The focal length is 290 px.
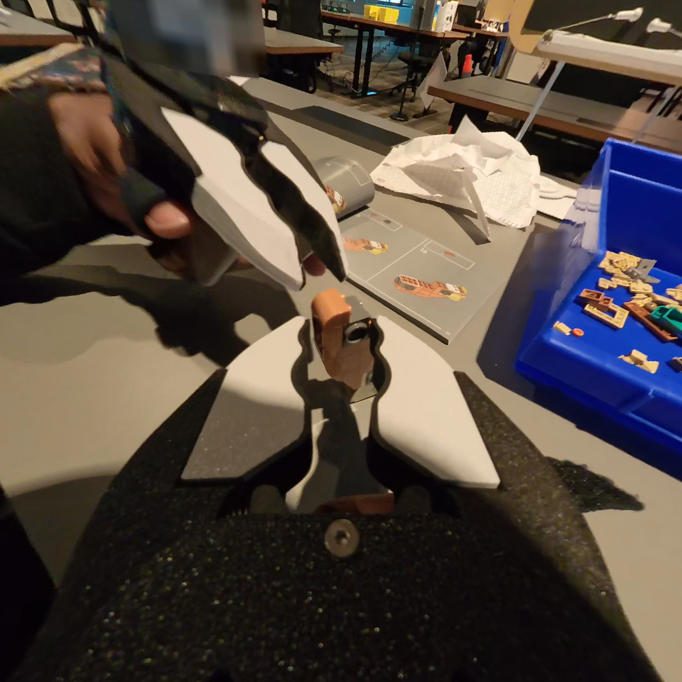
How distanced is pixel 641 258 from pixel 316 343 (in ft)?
1.397

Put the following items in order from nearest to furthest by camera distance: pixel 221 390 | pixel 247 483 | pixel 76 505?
pixel 247 483 < pixel 221 390 < pixel 76 505

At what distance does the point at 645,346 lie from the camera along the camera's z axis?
0.252 metres

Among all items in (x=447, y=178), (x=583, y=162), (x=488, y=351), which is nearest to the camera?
(x=488, y=351)

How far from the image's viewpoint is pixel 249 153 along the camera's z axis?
16.7 centimetres

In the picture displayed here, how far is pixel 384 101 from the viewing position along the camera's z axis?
13.497ft

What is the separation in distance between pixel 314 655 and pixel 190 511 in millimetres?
33

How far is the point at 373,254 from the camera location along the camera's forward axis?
29.9cm

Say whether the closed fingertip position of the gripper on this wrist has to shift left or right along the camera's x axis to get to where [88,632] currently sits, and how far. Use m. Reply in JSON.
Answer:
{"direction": "left", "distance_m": 0.035}

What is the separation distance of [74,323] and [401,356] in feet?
0.808

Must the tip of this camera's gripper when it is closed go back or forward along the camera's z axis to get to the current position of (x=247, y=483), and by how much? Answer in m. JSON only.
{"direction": "back", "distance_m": 0.082}

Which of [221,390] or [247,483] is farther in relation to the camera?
[221,390]

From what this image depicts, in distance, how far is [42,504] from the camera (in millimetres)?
142

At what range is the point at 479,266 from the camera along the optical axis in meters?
0.306

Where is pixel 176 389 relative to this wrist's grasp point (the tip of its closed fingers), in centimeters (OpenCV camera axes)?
(-10.8, 4.1, 4.4)

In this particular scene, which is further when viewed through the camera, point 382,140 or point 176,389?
point 382,140

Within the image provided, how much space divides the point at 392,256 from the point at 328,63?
6.410 meters

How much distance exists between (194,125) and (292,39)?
297.5 cm

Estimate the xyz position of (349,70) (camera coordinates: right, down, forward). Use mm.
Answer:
(138, -4491, 4744)

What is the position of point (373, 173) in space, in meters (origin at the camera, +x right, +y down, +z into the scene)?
(0.048, -0.245, 0.419)

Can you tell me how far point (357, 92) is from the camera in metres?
4.164

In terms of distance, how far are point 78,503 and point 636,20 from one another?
0.713m

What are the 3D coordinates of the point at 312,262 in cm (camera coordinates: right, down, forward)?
(-1.9, -5.1, 18.8)

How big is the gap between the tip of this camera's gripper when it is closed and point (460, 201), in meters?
0.331

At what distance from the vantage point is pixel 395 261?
29.4 cm

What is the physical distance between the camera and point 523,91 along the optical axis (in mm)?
1602

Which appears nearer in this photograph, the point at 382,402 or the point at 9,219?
the point at 382,402
